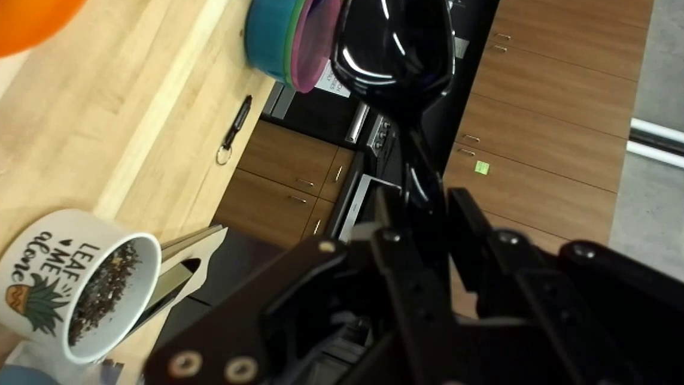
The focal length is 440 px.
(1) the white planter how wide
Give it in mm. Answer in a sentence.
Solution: That'd be about 90 mm.
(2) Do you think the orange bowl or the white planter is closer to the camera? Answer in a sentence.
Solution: Pretty sure it's the orange bowl.
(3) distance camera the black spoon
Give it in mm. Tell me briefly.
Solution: 166 mm, roughly.
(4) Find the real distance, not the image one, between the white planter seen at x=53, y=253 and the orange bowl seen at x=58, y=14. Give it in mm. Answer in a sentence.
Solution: My estimate is 133 mm.
